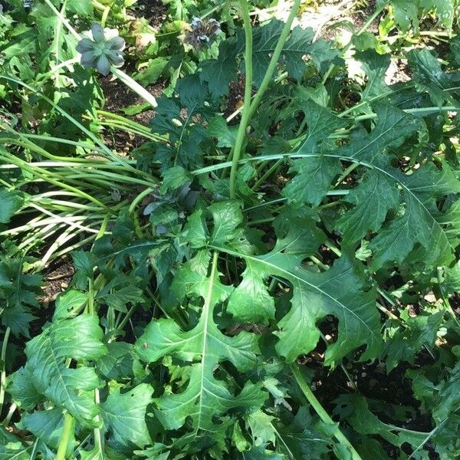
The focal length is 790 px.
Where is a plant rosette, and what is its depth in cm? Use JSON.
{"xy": [101, 49], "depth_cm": 142.4}
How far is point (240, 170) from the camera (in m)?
1.26
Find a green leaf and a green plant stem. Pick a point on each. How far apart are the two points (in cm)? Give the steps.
Green leaf: at (202, 358), depth ~ 119.0 cm
Green plant stem: at (322, 411), depth ~ 127.1 cm
Offset in the image plane ~ 21.2 cm
Depth offset = 127.1 - 119.0 = 8.1 cm
Distance = sqrt(offset in the image plane**2 + depth offset**2) = sqrt(21.2**2 + 8.1**2) = 22.7 cm
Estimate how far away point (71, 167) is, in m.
1.49
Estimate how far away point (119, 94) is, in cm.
166.9
